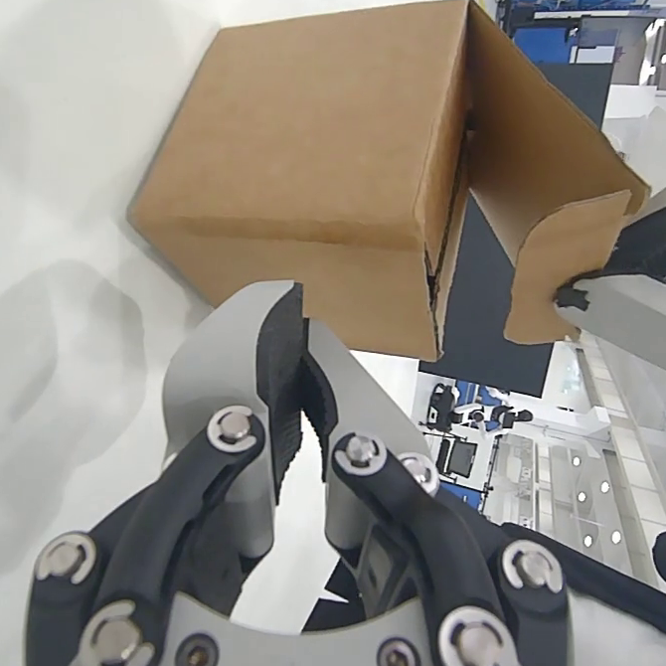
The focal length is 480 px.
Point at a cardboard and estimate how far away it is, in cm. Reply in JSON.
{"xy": [323, 151], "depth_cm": 12.9}
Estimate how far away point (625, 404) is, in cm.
634.8
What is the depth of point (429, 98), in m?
0.129
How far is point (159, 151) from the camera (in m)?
0.148
